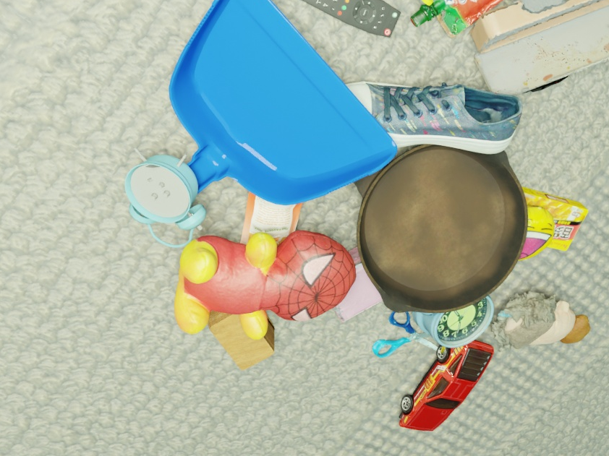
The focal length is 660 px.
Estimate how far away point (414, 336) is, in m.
1.002
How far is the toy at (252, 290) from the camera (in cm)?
79.1
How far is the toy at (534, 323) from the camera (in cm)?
104.8
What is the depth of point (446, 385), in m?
1.030
